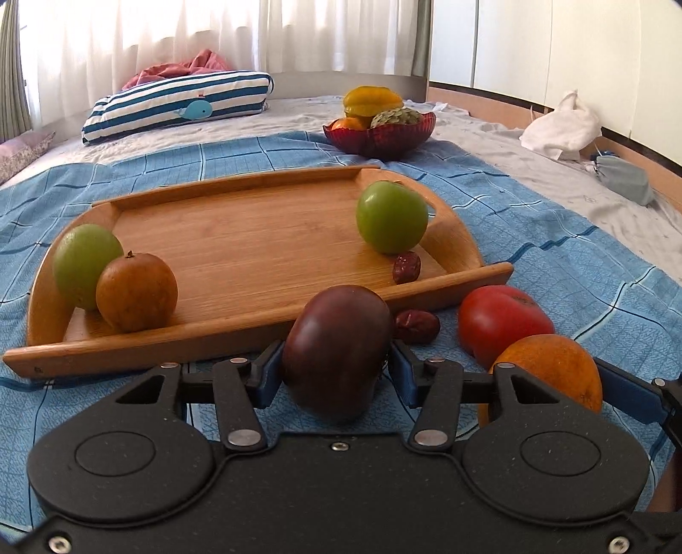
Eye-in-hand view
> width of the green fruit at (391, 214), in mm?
58 mm.
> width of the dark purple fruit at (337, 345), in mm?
39 mm.
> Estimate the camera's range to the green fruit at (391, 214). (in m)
0.234 m.
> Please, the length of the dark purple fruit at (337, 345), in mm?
56 mm.
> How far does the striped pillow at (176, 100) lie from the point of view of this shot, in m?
0.854 m.
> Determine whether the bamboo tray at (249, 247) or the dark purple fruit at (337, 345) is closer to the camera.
The dark purple fruit.
